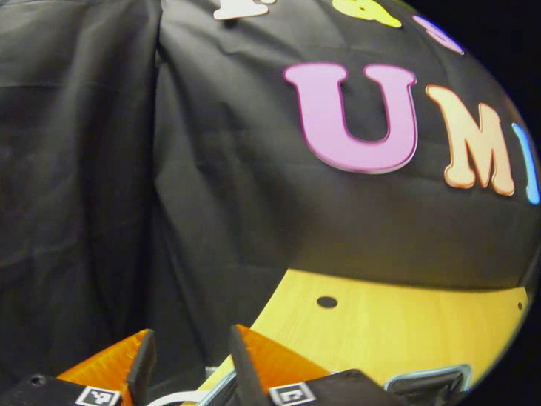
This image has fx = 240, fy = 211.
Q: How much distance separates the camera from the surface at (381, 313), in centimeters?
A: 47
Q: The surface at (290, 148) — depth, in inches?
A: 23
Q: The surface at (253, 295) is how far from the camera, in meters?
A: 0.69
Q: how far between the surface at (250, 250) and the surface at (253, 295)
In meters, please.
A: 0.17
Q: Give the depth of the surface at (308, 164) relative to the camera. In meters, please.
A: 0.57
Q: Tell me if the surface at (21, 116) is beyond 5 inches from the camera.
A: yep
